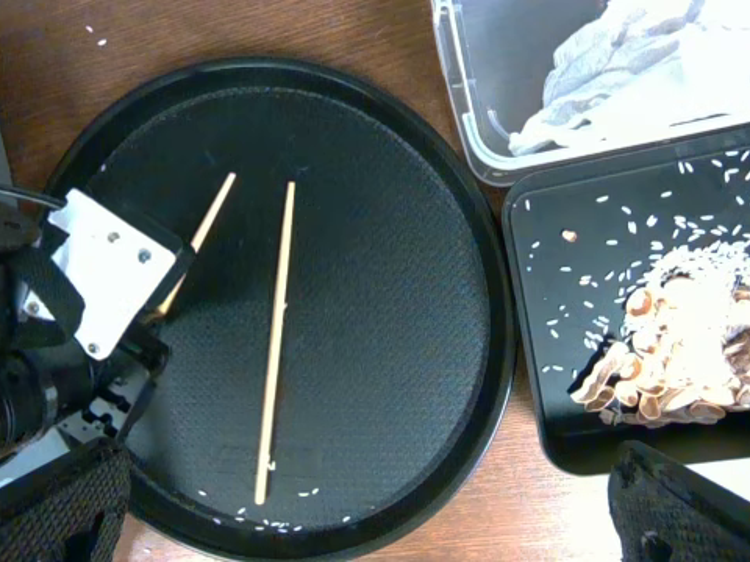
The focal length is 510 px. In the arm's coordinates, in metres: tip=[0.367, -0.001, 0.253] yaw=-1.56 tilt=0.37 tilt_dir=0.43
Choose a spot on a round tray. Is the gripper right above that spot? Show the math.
Round tray: at (399, 325)
Going straight down, the gripper lands at: (427, 296)
Gap right in the image ~ -0.018 m
Gap up in the image ~ -0.021 m
Image right, in the arm's axes = (cos(yaw), sin(yaw)) = (cos(-1.56), sin(-1.56)) = (0.011, -1.000)
Image up, in the arm's axes = (-sin(yaw), cos(yaw)) = (1.000, 0.011)
Move = gap right * image right + gap up * image up = -0.018 * (0.011, -1.000) + (-0.021) * (1.000, 0.011) = (-0.021, 0.018) m
Target = tip + move = (0.367, -0.001) + (-0.021, 0.018) = (0.346, 0.017) m
Distance to move = sqrt((-0.021)**2 + 0.018**2) = 0.028 m
Lined up (within 0.02 m)? 0.028 >= 0.02, so no
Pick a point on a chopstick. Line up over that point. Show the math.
Chopstick: at (288, 205)
Going straight down, the gripper lands at: (427, 296)
Gap right in the image ~ -0.097 m
Gap up in the image ~ 0.062 m
Image right, in the arm's axes = (cos(yaw), sin(yaw)) = (cos(-1.56), sin(-1.56)) = (0.011, -1.000)
Image up, in the arm's axes = (-sin(yaw), cos(yaw)) = (1.000, 0.011)
Move = gap right * image right + gap up * image up = -0.097 * (0.011, -1.000) + 0.062 * (1.000, 0.011) = (0.061, 0.098) m
Target = tip + move = (0.367, -0.001) + (0.061, 0.098) = (0.428, 0.097) m
Distance to move = sqrt(0.061**2 + 0.098**2) = 0.115 m
Lined up before the move (within 0.02 m)? 0.115 >= 0.02, so no
